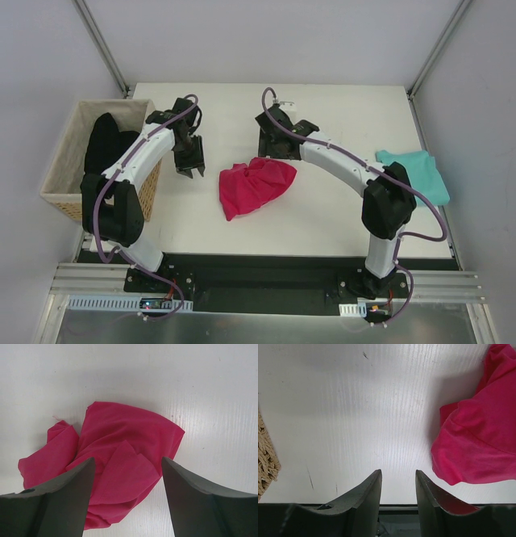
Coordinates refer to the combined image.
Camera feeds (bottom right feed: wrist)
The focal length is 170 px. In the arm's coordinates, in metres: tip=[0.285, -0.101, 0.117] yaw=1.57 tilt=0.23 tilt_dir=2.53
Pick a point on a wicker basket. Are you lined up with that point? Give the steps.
Wicker basket: pixel (266, 464)
Going straight down, the gripper lands at: (388, 415)
Error right in the picture ≈ -0.164 m
Error up in the picture ≈ -0.045 m
Picture right, in the arm's axes = (cos(yaw), sin(yaw)) = (cos(1.57), sin(1.57)) = (0.001, 1.000)
Picture up, in the arm's axes = (-sin(yaw), cos(yaw)) = (-1.000, 0.001)
Move = error right × picture right + error up × picture up = -0.164 × (0.001, 1.000) + (-0.045) × (-1.000, 0.001) = (0.045, -0.164) m
Target = tip + move = (0.285, -0.101) + (0.045, -0.164) = (0.330, -0.265) m
Distance to move = √(0.045² + (-0.164)²) = 0.170 m
Lined up (within 0.02 m)? 0.170 ≥ 0.02, so no
